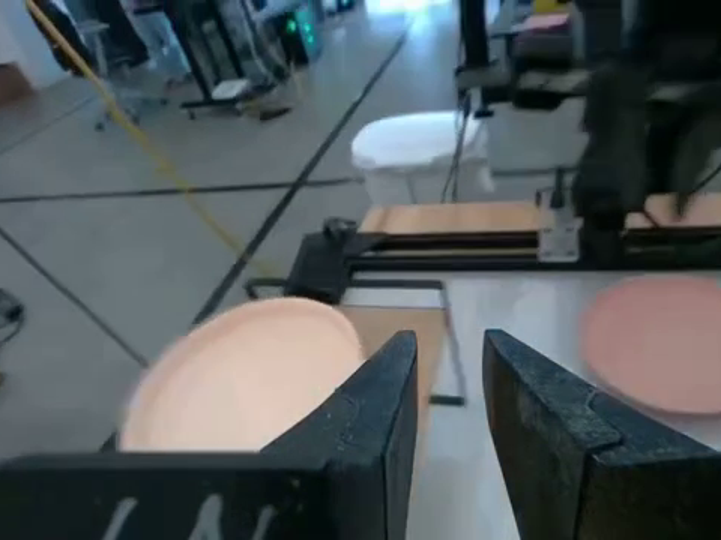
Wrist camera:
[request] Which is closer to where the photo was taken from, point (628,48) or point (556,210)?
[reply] It's point (628,48).
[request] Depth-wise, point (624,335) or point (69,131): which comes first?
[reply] Point (624,335), I think.
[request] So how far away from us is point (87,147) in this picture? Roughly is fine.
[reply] Depth: 157 inches.
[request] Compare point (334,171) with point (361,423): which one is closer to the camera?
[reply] Point (361,423) is nearer.
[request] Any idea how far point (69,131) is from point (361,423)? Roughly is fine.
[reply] About 199 inches.
